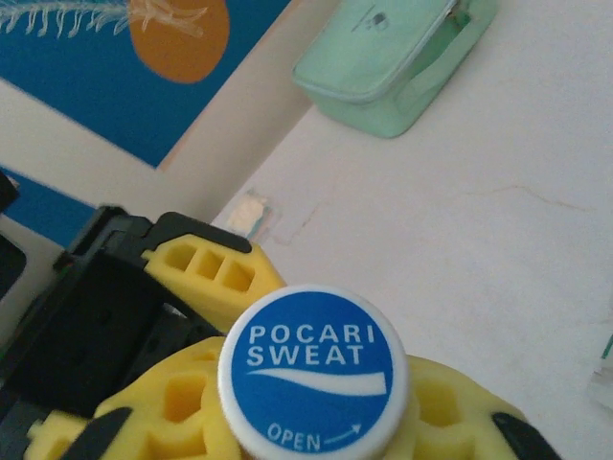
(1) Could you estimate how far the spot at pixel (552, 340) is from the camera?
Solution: about 33.3 centimeters
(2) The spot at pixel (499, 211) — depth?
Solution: about 40.9 centimeters
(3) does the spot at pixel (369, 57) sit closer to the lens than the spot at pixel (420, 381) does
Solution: nope
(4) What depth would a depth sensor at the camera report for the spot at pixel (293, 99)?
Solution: about 74.6 centimeters
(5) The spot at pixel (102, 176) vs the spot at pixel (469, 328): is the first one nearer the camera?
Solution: nope
